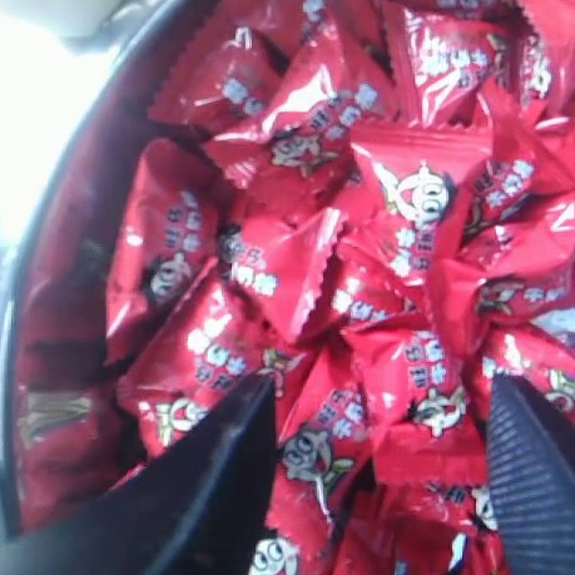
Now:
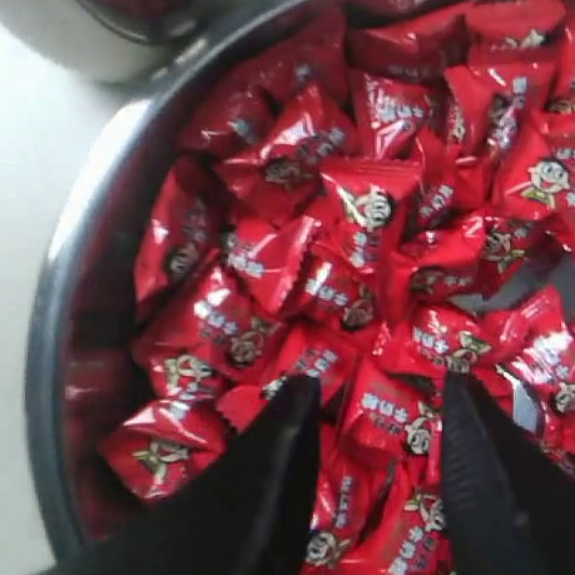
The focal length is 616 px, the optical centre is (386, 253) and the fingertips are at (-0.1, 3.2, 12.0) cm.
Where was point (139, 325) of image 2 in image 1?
[117, 363]
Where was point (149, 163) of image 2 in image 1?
[115, 145]
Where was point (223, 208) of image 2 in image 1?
[225, 203]
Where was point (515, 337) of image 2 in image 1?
out of view
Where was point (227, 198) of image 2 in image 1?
[228, 189]
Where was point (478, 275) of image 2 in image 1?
[571, 285]
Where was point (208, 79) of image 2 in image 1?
[186, 21]
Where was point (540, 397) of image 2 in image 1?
out of view
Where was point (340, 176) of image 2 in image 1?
[377, 148]
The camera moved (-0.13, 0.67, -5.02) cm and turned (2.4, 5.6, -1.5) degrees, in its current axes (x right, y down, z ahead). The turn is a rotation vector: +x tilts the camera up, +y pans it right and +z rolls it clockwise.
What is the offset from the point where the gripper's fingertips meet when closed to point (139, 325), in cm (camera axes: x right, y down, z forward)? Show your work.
In image 1: (117, 363)
Lens distortion: small
Corrected for the turn = (117, 363) rotated by (-2.4, -5.6, 1.5) degrees = (36, 388)
Disparity in x = 36 − 139 = -103 px
Pixels from centre = 36 − 386 = -350 px
Depth = (focal length × move right − pixels from centre × move ahead) / disparity = (616 × (-0.13) − (-350) × (-5.02)) / (-103) = (-80.08 − 1757) / (-103) = -1837.08 / (-103) = 17.8 cm
Right of the camera = (x − centre x) × depth / focal length = (139 − 386) × 17.8 / 616 = -7.1 cm
Down from the camera = (y − centre y) × depth / focal length = (325 − 253) × 17.8 / 616 = 2.1 cm
Offset = (right, down, depth) − fingertips = (-7.1, 2.1, 17.8) − (-0.1, 3.2, 12.0) = (-7.0, -1.1, 5.8) cm
Would closing now pinch that exact spot? no
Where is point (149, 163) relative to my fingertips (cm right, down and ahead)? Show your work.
In image 1: (115, 145)
Lens distortion: small
Corrected for the turn = (115, 145) rotated by (-2.4, -5.6, 1.5) degrees = (45, 159)
Disparity in x = 45 − 149 = -104 px
Pixels from centre = 45 − 386 = -341 px
Depth = (focal length × move right − pixels from centre × move ahead) / disparity = (616 × (-0.13) − (-341) × (-5.02)) / (-104) = (-80.08 − 1711.82) / (-104) = -1791.9 / (-104) = 17.2 cm
Right of the camera = (x − centre x) × depth / focal length = (149 − 386) × 17.2 / 616 = -6.6 cm
Down from the camera = (y − centre y) × depth / focal length = (163 − 253) × 17.2 / 616 = -2.5 cm
Offset = (right, down, depth) − fingertips = (-6.6, -2.5, 17.2) − (-0.1, 3.2, 12.0) = (-6.5, -5.7, 5.2) cm
Would closing now pinch that exact spot? no
